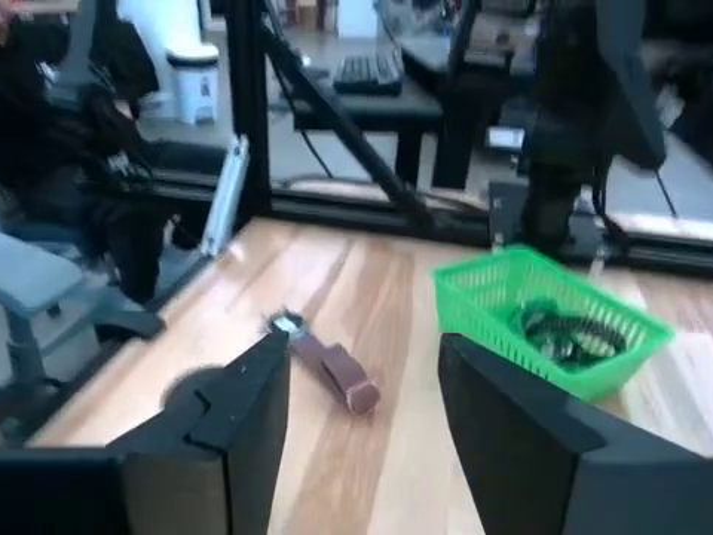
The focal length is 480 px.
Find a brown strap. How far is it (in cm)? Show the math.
Position in the image: (334, 366)
Edges: (322, 383), (349, 357)
Size in pixels = √((349 − 322)² + (383 − 357)²) = 37 px
True size ≈ 3.0 cm
Depth = focal length × true size / size in pixels = 480 × 3.0 / 37 = 38.9 cm
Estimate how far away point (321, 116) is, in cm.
56.0
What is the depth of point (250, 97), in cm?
56.3
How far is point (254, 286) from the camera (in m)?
0.502
